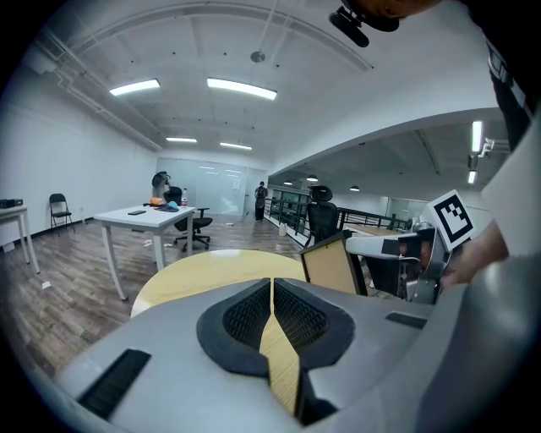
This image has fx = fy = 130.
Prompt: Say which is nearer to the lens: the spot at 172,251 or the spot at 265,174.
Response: the spot at 172,251

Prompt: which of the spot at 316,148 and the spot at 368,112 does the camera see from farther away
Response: the spot at 316,148

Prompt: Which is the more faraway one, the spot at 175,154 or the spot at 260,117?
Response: the spot at 175,154

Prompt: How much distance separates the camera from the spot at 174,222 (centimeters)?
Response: about 92cm

